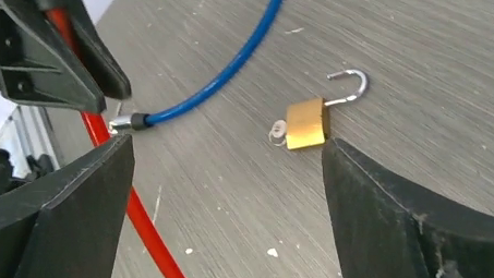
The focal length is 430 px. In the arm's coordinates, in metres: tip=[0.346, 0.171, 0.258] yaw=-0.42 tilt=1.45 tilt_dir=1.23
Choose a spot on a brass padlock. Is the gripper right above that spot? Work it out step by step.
Brass padlock: pixel (308, 119)
Going straight down, the gripper lands at: (416, 258)
Gap right in the image ≈ -0.068 m
Gap up in the image ≈ 0.133 m
Image right, in the arm's axes = (cos(yaw), sin(yaw)) = (cos(-0.42), sin(-0.42)) = (0.913, -0.408)
Image up, in the arm's axes = (-sin(yaw), cos(yaw)) = (0.408, 0.913)
Move = gap right × image right + gap up × image up = -0.068 × (0.913, -0.408) + 0.133 × (0.408, 0.913) = (-0.008, 0.149) m
Goal = tip + move = (0.346, 0.171) + (-0.008, 0.149) = (0.338, 0.320) m
Length of the move = √((-0.008)² + 0.149²) = 0.149 m
Lined up (within 0.02 m)? 0.149 ≥ 0.02, so no
